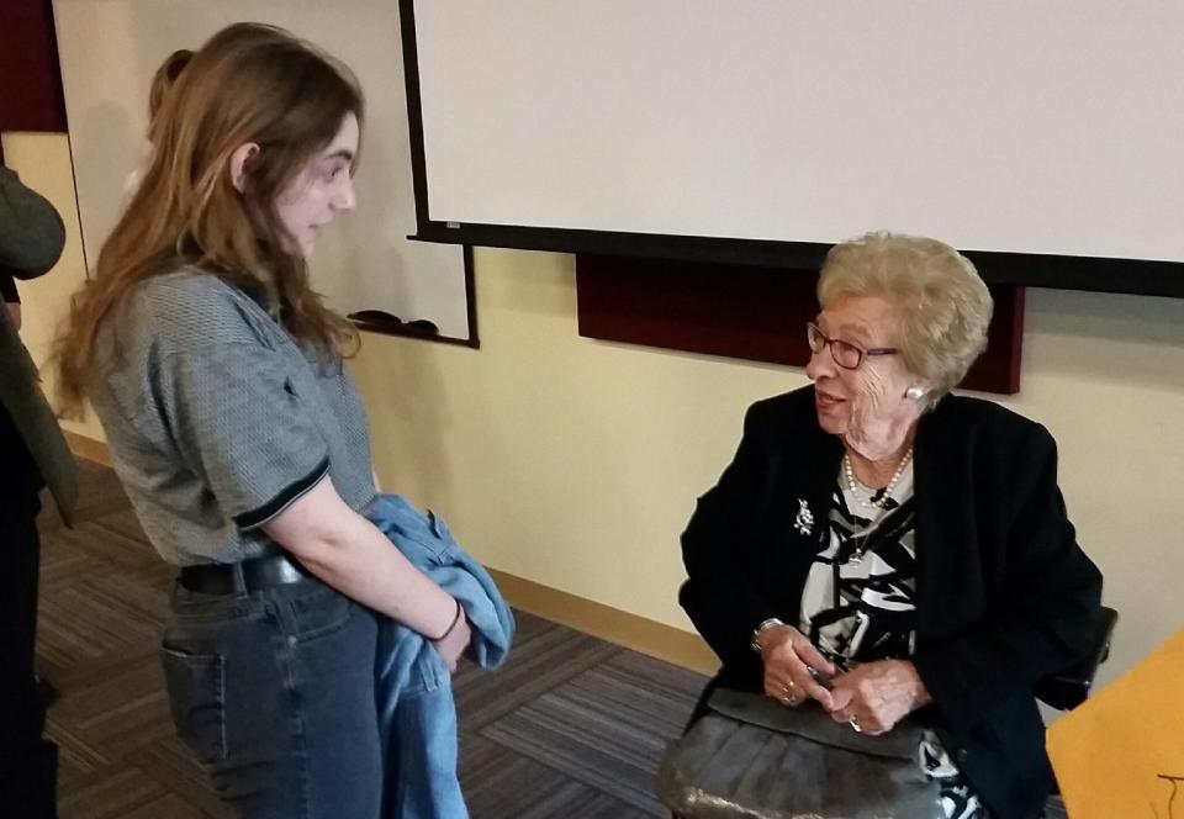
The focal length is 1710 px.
Question: What depth does the camera see the black belt at pixel x=243, y=575 at?
Answer: Its depth is about 2.28 m.

Question: what is distance between the pearl necklace at pixel x=871, y=503 and the dark red wall panel at pixel x=743, y=313
Answer: About 0.98 m apart.

Question: Of the gray waffle knit shirt at pixel x=222, y=417 and the dark red wall panel at pixel x=743, y=313, which has the smaller depth?
Answer: The gray waffle knit shirt, by the look of it.

Question: If I drew a straight line from the elderly woman's eyeglasses at pixel x=842, y=348 to the black belt at pixel x=243, y=575, how long would it be?
Answer: approx 0.92 m

Question: depth from camera for the pearl necklace at pixel x=871, y=503
Answer: Around 2.57 m.

Question: What's the distance to the elderly woman's eyeglasses at pixel x=842, y=348 from the camera position?
Answer: Its depth is about 2.50 m.

Question: how far is the gray waffle knit shirt at pixel x=222, y=417 from the point at x=268, y=681 in real life
Answer: 0.38 m

Question: Compute the norm of the vector from the point at x=978, y=42 to the point at x=243, y=96.
Answer: It comes to 1.26 m.

